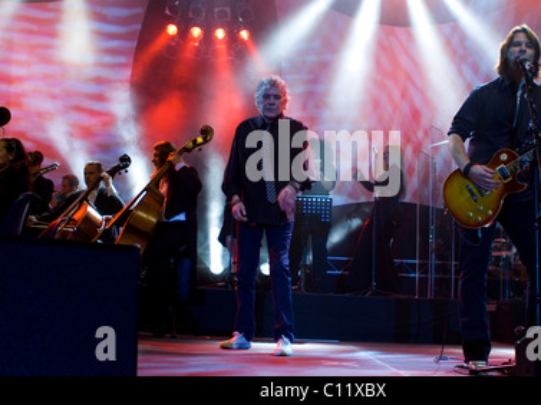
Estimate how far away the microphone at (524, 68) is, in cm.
317.8
